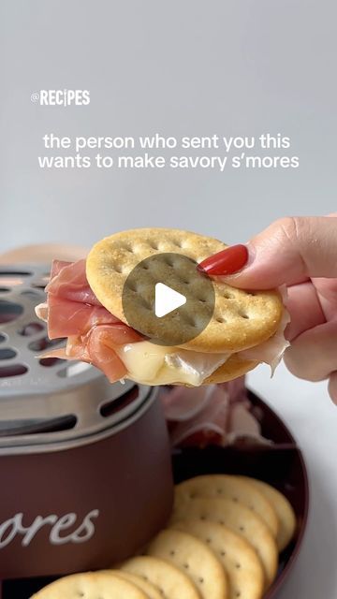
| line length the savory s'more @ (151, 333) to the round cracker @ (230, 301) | 3.3 centimetres |
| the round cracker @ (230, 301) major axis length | 6.5 centimetres |
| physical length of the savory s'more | 7.7 centimetres |
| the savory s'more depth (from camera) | 32.8 centimetres |
